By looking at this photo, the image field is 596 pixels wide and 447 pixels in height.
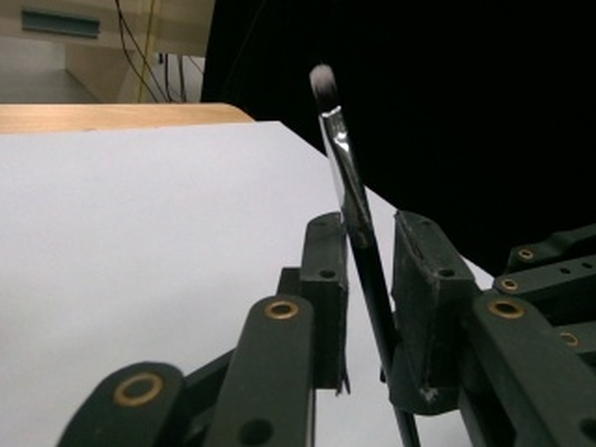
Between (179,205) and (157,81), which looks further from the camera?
(157,81)

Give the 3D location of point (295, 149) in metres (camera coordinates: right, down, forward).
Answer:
(-0.003, -0.100, 0.550)

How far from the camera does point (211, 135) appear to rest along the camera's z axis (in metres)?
0.500

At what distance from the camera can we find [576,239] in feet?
0.472

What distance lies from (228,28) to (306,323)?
1.480m

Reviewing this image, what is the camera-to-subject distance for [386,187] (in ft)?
3.976

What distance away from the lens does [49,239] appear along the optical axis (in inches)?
11.42

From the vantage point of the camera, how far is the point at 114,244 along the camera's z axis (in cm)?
30.5

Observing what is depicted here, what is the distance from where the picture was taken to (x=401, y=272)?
9.2cm

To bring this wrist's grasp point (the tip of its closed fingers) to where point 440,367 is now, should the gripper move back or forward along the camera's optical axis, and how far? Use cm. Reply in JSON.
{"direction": "back", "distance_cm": 3.4}

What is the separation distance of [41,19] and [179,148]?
3.825 ft

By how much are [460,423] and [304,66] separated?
125.4 centimetres

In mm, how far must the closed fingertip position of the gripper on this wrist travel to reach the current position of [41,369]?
197

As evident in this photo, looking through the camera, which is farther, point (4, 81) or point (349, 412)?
point (4, 81)

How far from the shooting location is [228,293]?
0.993 feet

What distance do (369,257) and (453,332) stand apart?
2.2 cm

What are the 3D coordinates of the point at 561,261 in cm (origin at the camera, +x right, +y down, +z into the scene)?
(9.7, 1.4, 14.1)

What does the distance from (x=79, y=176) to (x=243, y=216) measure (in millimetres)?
142

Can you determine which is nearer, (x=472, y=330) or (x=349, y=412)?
(x=472, y=330)

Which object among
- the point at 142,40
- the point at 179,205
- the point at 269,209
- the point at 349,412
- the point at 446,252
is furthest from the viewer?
the point at 142,40

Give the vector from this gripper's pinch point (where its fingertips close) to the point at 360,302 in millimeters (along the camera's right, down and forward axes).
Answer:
(36, 60, 228)

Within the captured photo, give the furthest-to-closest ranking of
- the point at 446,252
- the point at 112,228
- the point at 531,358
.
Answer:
1. the point at 112,228
2. the point at 446,252
3. the point at 531,358

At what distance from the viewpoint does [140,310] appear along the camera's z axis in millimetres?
267

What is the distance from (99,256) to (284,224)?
0.165 m

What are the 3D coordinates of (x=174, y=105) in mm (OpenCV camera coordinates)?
(-173, -166, 581)

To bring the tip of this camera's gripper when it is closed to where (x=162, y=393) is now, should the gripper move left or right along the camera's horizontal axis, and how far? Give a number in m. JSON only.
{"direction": "left", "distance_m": 0.036}

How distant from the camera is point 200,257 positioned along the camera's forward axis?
323 millimetres
